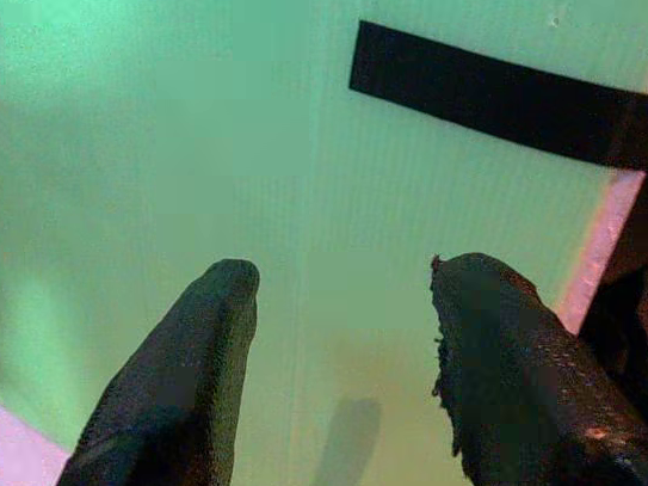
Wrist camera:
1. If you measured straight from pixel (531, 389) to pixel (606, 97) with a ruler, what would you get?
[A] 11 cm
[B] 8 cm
B
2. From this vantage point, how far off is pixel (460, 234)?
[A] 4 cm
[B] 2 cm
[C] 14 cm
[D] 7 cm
C
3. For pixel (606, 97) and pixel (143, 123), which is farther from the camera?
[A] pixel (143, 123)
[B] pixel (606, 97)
A
